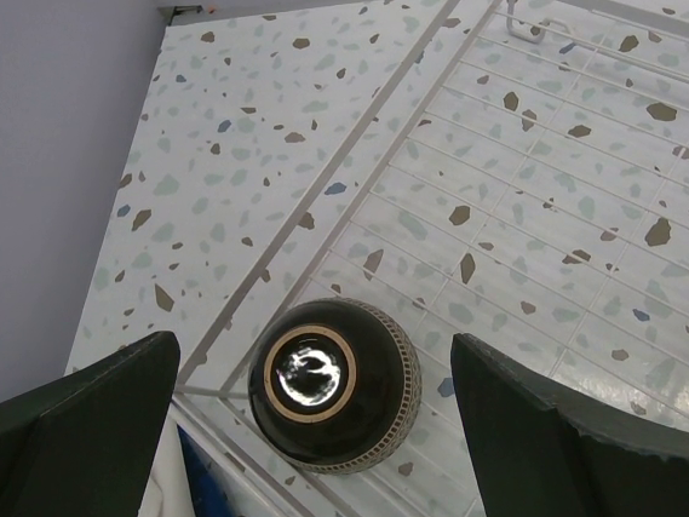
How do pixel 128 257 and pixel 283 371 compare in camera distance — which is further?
pixel 128 257

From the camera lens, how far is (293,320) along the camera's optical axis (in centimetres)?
28.1

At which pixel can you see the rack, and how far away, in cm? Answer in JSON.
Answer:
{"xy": [429, 204], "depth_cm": 39.0}

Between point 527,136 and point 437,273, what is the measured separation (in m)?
0.14

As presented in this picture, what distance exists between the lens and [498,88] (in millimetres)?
412

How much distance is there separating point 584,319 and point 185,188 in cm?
36.5

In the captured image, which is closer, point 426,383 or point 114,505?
point 114,505

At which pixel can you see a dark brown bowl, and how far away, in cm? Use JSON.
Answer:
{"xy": [334, 384], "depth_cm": 25.1}

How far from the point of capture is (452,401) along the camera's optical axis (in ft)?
1.09

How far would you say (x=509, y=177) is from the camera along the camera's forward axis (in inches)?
15.01

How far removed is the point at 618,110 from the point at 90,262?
514 mm

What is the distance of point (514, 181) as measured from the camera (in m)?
0.38

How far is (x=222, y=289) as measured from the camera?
41.1 cm

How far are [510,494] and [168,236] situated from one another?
40.5 centimetres

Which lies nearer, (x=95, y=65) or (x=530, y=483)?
(x=530, y=483)

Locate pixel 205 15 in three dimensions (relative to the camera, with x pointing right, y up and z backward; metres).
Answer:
(-0.167, 0.291, -0.563)

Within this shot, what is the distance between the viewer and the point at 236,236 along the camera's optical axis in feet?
1.40

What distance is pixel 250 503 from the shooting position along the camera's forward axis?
0.34m

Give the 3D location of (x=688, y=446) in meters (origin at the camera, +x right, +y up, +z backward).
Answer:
(0.048, -0.026, -0.066)
